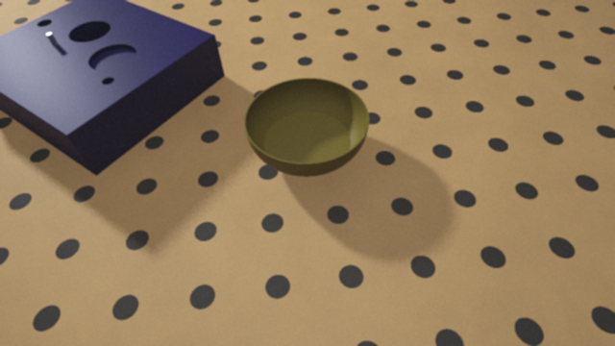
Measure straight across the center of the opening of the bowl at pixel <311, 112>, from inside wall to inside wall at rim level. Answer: approximately 3 in
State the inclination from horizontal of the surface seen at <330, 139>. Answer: approximately 0°
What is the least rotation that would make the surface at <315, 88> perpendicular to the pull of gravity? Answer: approximately 79°
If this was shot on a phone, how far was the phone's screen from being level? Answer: approximately 39°
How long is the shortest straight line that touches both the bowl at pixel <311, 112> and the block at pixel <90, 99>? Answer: approximately 3 in
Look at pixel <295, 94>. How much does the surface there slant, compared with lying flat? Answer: approximately 70°
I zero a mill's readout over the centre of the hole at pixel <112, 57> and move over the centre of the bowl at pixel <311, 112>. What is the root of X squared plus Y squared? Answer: approximately 6 in
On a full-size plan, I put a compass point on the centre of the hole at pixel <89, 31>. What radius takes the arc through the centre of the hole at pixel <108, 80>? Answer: approximately 3 in
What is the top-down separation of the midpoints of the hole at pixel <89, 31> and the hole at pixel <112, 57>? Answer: approximately 2 in
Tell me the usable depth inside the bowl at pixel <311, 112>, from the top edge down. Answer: approximately 1 in
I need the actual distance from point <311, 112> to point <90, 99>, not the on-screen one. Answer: approximately 6 in
